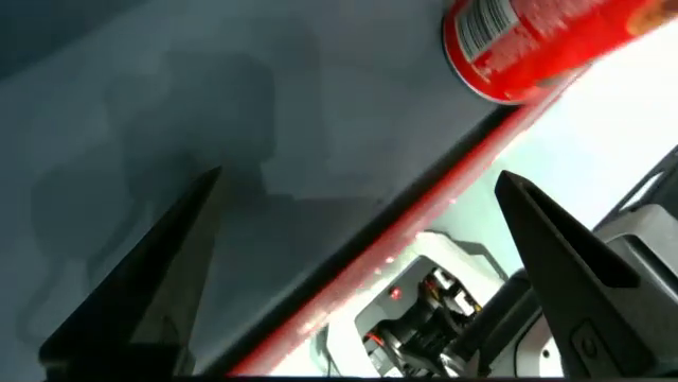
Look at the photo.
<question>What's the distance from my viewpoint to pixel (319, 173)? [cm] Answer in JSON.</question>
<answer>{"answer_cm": 15.8}</answer>
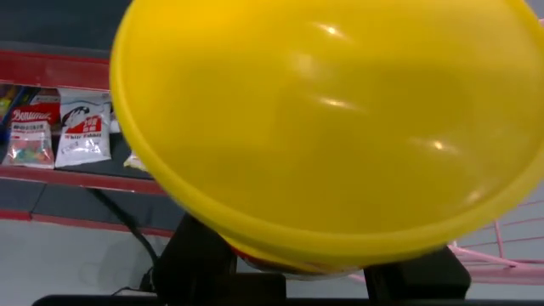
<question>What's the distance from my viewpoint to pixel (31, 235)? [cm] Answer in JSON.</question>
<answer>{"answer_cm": 105.8}</answer>
